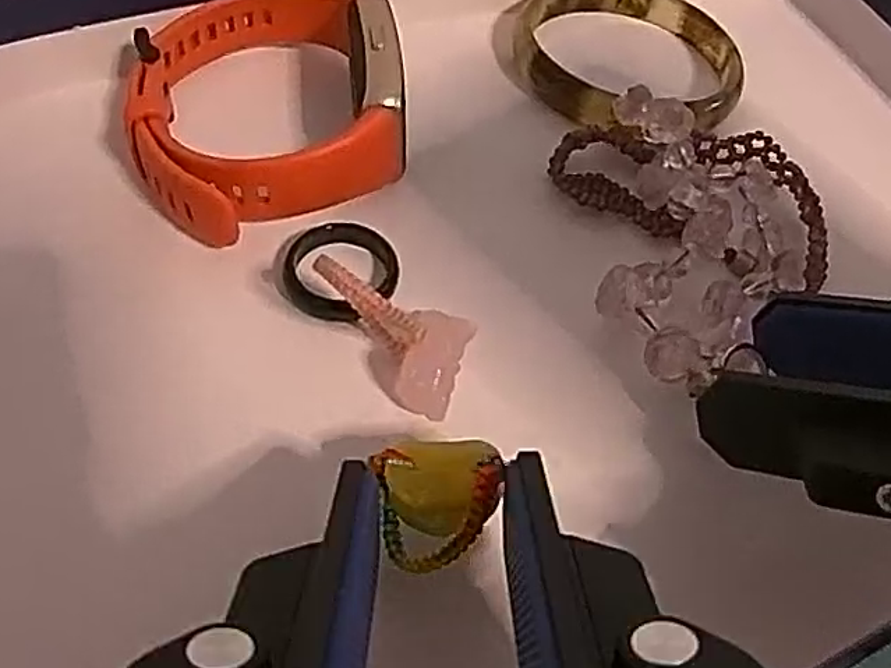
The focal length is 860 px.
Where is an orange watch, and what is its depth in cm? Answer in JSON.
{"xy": [205, 193], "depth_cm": 15.8}
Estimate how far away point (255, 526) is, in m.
0.133
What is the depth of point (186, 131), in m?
0.189
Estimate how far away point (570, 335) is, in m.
0.163
